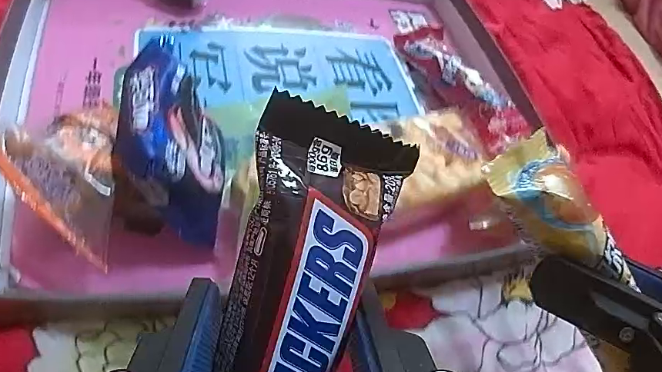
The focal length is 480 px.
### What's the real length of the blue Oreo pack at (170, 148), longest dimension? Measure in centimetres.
7.8 cm.

